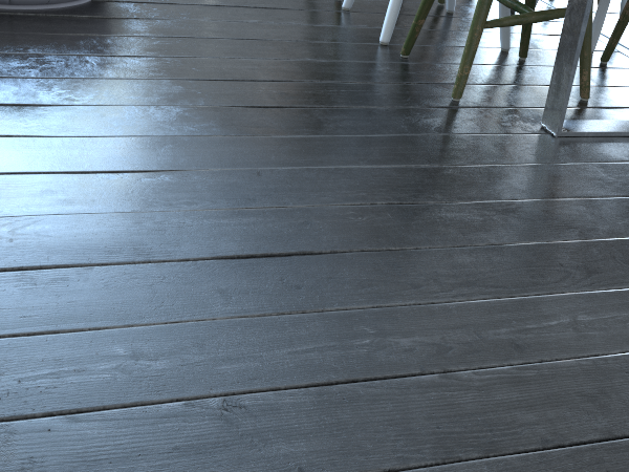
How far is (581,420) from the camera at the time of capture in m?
1.24

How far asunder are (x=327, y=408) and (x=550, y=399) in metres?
0.32

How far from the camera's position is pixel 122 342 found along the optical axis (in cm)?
130

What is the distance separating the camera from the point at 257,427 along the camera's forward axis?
117cm

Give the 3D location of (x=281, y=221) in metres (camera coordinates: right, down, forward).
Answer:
(-0.06, -0.03, 1.66)

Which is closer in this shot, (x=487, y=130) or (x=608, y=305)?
(x=608, y=305)

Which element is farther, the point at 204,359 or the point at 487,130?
the point at 487,130

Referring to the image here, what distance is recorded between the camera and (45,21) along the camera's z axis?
8.44 ft

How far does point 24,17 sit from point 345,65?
893mm

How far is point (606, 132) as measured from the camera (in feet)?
7.35

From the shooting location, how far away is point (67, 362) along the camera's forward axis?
1.25 m

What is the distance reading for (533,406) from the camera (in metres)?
1.26

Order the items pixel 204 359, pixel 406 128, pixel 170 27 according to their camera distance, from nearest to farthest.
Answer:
1. pixel 204 359
2. pixel 406 128
3. pixel 170 27

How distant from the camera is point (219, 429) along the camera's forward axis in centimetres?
116

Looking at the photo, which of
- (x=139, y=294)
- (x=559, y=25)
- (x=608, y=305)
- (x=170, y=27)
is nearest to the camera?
(x=139, y=294)

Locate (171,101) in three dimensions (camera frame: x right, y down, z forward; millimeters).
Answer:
(-327, -310, 2137)

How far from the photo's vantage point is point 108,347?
1286mm

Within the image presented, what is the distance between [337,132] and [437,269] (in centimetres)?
62

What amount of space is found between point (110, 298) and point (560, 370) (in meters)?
0.67

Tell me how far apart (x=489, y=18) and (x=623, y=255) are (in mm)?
1724

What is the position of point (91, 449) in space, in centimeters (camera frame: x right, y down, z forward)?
(-26, 25, 111)

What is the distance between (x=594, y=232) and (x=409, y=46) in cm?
106

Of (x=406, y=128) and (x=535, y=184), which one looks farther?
(x=406, y=128)
